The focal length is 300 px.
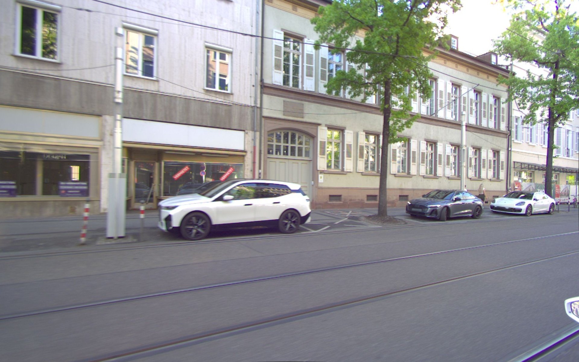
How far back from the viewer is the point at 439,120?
22.0m

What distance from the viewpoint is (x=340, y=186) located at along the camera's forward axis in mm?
17419

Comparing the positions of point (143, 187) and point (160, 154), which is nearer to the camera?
point (160, 154)

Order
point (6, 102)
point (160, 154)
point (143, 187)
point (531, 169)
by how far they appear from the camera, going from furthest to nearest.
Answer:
point (531, 169)
point (143, 187)
point (160, 154)
point (6, 102)

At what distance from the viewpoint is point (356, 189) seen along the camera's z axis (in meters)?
18.0

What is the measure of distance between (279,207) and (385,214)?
5.89 m

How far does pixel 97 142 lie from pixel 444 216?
52.5ft

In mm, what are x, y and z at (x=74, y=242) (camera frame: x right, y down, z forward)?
(-5448, 1418, 7427)

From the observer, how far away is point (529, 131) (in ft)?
96.3

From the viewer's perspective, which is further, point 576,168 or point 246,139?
point 576,168

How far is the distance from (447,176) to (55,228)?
76.6ft

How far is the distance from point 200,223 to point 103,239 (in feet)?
8.04

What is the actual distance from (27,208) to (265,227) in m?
8.52

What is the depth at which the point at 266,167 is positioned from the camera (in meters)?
15.5

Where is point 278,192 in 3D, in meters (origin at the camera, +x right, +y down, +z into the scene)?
(-0.44, 0.30, 9.77)

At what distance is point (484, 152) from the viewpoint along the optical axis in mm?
25169

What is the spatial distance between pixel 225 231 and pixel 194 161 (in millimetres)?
5521

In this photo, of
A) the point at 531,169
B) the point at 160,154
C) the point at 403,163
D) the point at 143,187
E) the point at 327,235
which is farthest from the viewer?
the point at 531,169

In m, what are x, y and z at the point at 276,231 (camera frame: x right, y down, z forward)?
(-0.49, 1.53, 9.79)

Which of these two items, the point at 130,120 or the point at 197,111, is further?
the point at 197,111

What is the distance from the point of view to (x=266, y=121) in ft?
49.6

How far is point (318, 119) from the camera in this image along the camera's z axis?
16706 millimetres

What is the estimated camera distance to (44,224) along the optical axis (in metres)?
9.27
